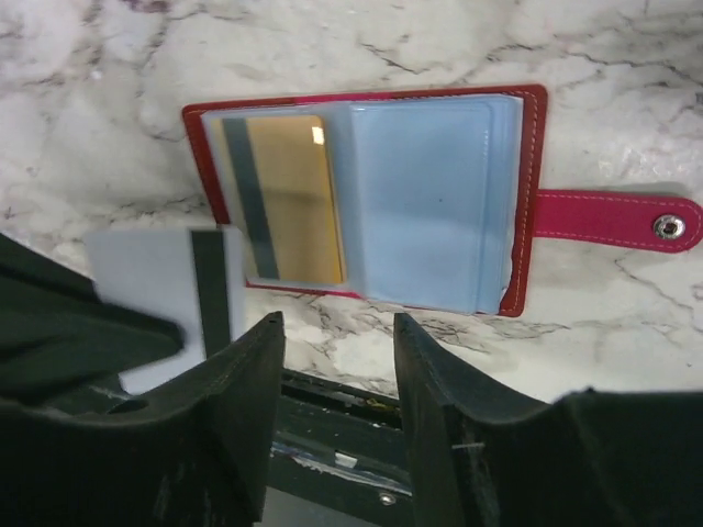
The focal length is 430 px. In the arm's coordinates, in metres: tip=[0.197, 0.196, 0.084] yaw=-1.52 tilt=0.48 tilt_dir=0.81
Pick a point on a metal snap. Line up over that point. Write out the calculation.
Metal snap: pixel (670, 227)
Going straight down, the gripper lands at: (388, 243)
Error right in the picture ~ 0.107 m
Error up in the picture ~ 0.023 m
Picture right, in the arm's axes = (cos(yaw), sin(yaw)) = (cos(-1.52), sin(-1.52)) = (0.051, -0.999)
Picture up, in the arm's axes = (-sin(yaw), cos(yaw)) = (0.999, 0.051)
Move = error right * picture right + error up * picture up = 0.107 * (0.051, -0.999) + 0.023 * (0.999, 0.051) = (0.028, -0.106) m
New position = tip + move = (0.197, 0.196) + (0.028, -0.106) = (0.225, 0.090) m
Distance to move = sqrt(0.028**2 + (-0.106)**2) = 0.110 m
Lined up before the move (within 0.02 m)? 0.110 >= 0.02, so no
